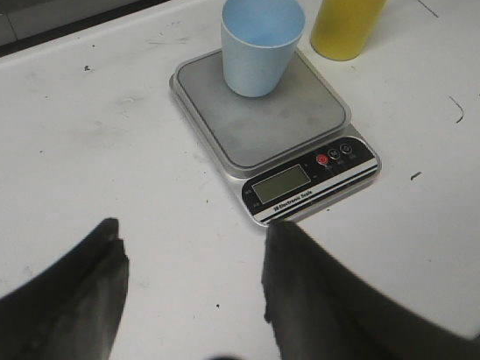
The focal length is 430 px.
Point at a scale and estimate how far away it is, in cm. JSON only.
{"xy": [290, 155], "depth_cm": 41.1}
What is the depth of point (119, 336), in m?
0.349
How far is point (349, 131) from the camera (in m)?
0.438
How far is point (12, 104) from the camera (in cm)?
46.7
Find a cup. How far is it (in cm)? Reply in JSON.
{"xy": [263, 19], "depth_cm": 41.5}
